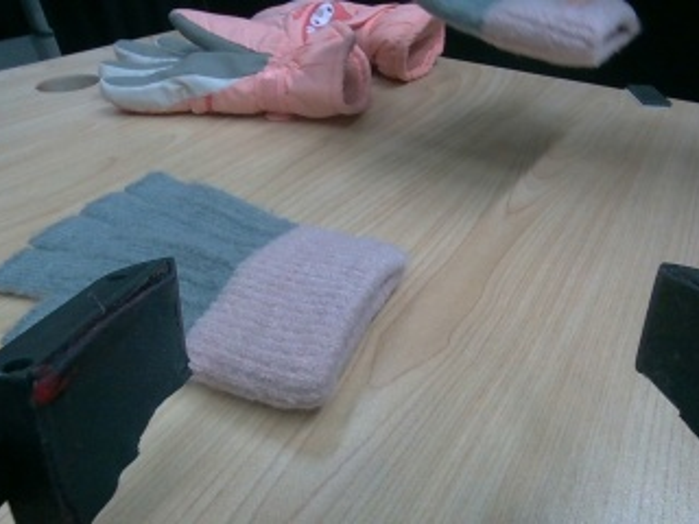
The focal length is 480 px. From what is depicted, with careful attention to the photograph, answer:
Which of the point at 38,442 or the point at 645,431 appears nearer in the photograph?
the point at 38,442

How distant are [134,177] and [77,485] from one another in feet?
0.799

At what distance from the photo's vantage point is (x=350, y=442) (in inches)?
5.55

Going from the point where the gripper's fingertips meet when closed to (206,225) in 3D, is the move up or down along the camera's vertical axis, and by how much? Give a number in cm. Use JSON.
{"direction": "up", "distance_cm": 2.4}

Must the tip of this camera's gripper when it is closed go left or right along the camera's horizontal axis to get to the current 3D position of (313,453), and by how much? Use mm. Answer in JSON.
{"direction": "left", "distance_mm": 24}

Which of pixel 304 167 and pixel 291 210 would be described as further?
pixel 304 167

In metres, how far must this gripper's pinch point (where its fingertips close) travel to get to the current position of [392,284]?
0.068

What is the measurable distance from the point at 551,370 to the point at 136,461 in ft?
0.441

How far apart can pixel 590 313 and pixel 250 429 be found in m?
0.134

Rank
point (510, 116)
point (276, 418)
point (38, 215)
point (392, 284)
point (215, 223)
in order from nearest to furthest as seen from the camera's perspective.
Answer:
1. point (276, 418)
2. point (392, 284)
3. point (215, 223)
4. point (38, 215)
5. point (510, 116)

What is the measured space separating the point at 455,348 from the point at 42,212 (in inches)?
8.60

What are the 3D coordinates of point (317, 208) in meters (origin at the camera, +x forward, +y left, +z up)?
(0.246, 0.016, 0.028)

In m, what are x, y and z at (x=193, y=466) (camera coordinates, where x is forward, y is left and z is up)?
(0.136, 0.044, -0.058)

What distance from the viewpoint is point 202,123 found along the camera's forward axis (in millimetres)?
339

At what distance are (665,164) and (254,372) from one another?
278 millimetres

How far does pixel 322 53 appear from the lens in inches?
12.39

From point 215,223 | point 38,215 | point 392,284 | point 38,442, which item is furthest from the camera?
point 38,215

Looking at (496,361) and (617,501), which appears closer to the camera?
(617,501)

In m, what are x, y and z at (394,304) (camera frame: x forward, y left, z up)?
(0.188, -0.018, -0.017)

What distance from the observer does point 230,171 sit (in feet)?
0.918

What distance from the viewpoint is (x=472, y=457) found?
13.6 cm

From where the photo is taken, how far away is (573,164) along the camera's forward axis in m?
0.284

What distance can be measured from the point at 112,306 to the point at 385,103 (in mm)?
327

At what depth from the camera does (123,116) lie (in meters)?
0.352

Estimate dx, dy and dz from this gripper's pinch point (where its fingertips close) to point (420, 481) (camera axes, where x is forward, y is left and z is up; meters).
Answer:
(0.018, -0.006, -0.053)

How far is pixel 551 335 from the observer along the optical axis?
0.173m

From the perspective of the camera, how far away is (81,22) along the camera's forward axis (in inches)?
51.86
